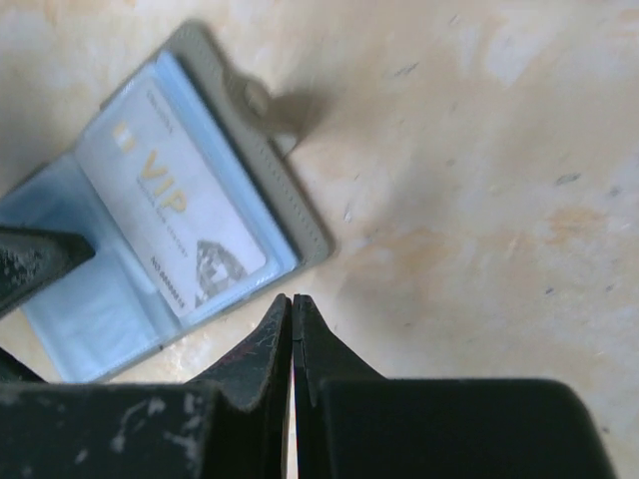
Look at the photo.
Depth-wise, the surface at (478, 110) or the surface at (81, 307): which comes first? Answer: Looks like the surface at (478, 110).
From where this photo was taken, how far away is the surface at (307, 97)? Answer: It's about 155 mm away.
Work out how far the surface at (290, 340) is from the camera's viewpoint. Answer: It's about 104 mm away.
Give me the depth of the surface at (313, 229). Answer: Roughly 166 mm.
